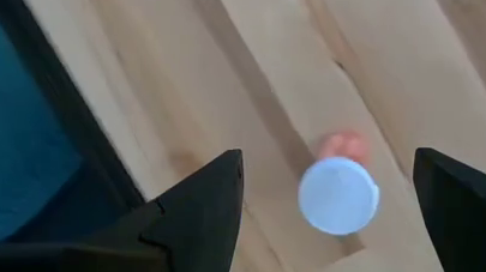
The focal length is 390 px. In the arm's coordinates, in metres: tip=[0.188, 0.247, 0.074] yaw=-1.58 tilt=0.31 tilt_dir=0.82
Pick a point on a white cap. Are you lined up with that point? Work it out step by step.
White cap: at (336, 188)
Going straight down, the gripper lands at: (358, 112)
Error right in the picture ≈ -0.003 m
Error up in the picture ≈ -0.016 m
Picture right, in the arm's axes = (cos(yaw), sin(yaw)) = (cos(-1.58), sin(-1.58)) = (-0.009, -1.000)
Picture up, in the arm's axes = (-sin(yaw), cos(yaw)) = (1.000, -0.009)
Move = error right × picture right + error up × picture up = -0.003 × (-0.009, -1.000) + (-0.016) × (1.000, -0.009) = (-0.016, 0.003) m
Goal = tip + move = (0.188, 0.247) + (-0.016, 0.003) = (0.172, 0.250) m
Length of the move = √((-0.016)² + 0.003²) = 0.016 m
Lined up (within 0.02 m)? 0.016 < 0.02, so yes
